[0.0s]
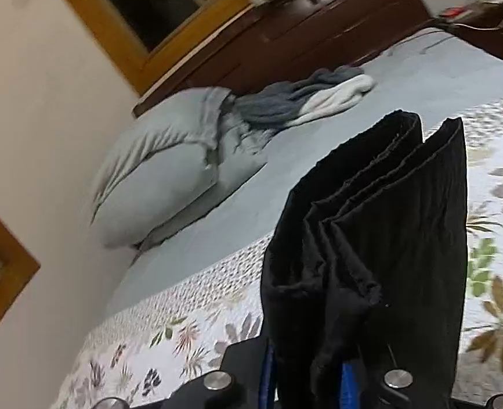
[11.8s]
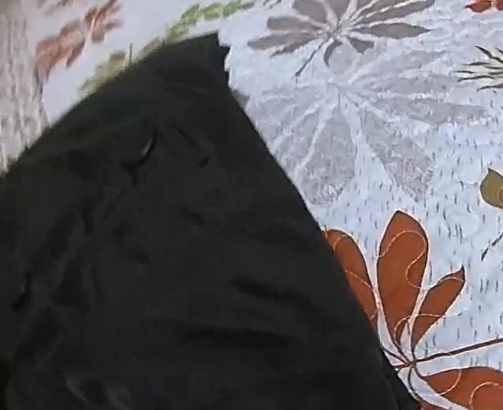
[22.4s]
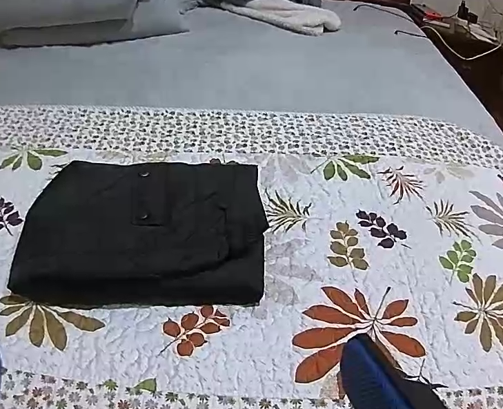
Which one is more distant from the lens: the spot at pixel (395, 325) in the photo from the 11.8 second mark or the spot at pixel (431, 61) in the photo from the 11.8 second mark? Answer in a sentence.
The more distant is the spot at pixel (431, 61) in the photo from the 11.8 second mark.
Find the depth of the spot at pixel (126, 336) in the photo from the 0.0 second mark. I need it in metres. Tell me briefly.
1.02m or so.
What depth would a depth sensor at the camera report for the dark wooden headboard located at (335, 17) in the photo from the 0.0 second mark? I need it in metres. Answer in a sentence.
The dark wooden headboard located at (335, 17) in the photo from the 0.0 second mark sits about 1.64m away.
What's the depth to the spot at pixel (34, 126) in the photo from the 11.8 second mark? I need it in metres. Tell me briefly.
That's 0.50m.
